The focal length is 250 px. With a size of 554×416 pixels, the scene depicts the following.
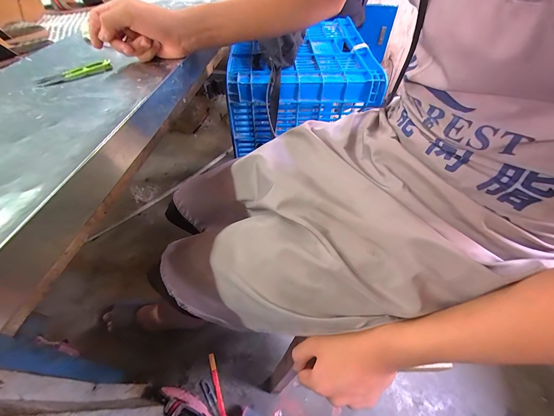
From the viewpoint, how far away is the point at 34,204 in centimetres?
21.0

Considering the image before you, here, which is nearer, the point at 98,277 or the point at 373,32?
the point at 98,277

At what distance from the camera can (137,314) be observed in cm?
73.0

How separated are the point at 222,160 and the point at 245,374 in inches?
40.95

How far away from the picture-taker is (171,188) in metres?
1.262

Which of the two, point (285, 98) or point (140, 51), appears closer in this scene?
point (140, 51)

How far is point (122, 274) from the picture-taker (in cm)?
100.0

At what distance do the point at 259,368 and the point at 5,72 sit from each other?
87.7cm

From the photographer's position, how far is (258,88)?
0.608 metres

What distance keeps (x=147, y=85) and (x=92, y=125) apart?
100 millimetres

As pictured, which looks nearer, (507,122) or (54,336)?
(507,122)

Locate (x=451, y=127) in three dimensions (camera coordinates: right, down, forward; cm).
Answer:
(17.9, -8.2, 25.5)

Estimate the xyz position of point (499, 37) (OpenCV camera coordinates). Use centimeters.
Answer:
(13.4, -10.2, 15.0)

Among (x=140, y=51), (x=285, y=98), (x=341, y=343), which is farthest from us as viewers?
(x=285, y=98)

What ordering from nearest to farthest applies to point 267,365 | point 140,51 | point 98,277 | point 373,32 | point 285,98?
point 140,51
point 285,98
point 267,365
point 98,277
point 373,32

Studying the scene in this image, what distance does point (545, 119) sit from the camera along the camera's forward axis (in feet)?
0.663

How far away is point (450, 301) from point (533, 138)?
0.560 ft

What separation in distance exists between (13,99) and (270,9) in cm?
38.9

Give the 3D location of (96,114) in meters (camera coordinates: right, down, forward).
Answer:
(-0.223, -0.116, 0.308)

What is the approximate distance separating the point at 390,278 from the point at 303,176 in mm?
175

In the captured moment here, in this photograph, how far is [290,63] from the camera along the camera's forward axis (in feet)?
2.019

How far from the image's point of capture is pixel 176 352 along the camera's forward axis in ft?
2.520

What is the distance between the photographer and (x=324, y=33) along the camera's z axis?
2.617ft
